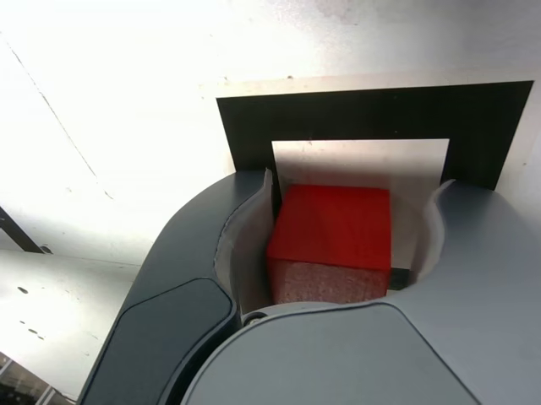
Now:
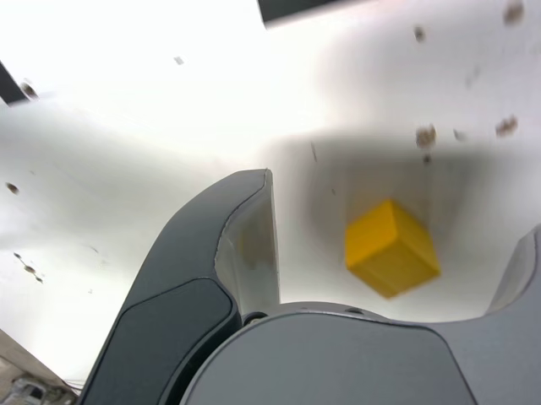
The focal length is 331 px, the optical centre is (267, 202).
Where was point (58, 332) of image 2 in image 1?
[54, 366]
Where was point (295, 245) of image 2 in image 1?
hidden
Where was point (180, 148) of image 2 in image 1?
hidden
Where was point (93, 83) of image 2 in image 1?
[106, 262]
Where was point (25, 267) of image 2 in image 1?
[29, 329]
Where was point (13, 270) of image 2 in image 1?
[16, 327]
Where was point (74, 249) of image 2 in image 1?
[76, 332]
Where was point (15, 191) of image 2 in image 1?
[25, 292]
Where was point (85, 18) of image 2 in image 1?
[104, 230]
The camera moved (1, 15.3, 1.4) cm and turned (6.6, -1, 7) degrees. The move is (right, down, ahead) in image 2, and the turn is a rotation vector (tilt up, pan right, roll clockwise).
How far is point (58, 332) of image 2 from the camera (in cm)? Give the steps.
In image 1: (54, 366)
Lens distortion: small
Corrected for the turn = (54, 366) rotated by (-6.6, 1, -7) degrees = (72, 441)
Disparity in y = 441 - 332 = 109 px
Pixels from centre = 441 - 202 = 239 px
Depth = (focal length × move down - pixels from centre × move ahead) / disparity = (331 × 15.3 - 239 × 1.4) / 109 = (5064.3 - 334.6) / 109 = 4729.7 / 109 = 43.4 cm
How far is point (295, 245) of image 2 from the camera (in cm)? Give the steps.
In image 1: hidden, so can't triangulate
Depth ≈ 25.7 cm
